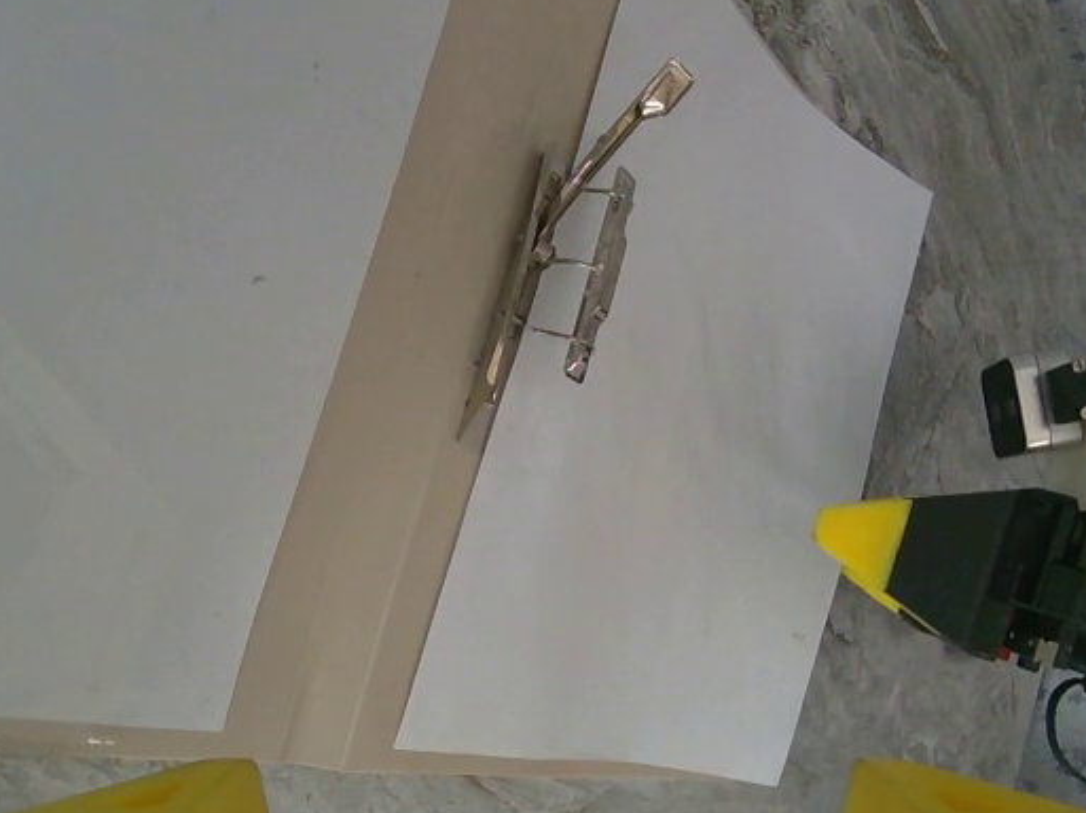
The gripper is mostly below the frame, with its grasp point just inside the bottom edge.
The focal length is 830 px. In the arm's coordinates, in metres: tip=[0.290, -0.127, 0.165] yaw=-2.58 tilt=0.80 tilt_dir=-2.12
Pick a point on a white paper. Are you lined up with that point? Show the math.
White paper: pixel (638, 595)
Where the gripper would land if lowered vertically: (137, 580)
Offset right in the image ≈ 0.185 m
Offset up in the image ≈ -0.036 m
Image right, in the arm's axes = (cos(yaw), sin(yaw)) = (cos(-2.58), sin(-2.58)) = (-0.846, -0.533)
Image up, in the arm's axes = (-sin(yaw), cos(yaw)) = (0.533, -0.846)
Move = offset right × image right + offset up × image up = 0.185 × (-0.846, -0.533) + (-0.036) × (0.533, -0.846) = (-0.176, -0.068) m
Target = tip + move = (0.290, -0.127) + (-0.176, -0.068) = (0.114, -0.195) m
Length of the move = √((-0.176)² + (-0.068)²) = 0.189 m
Lined up (within 0.02 m)? 0.189 ≥ 0.02, so no
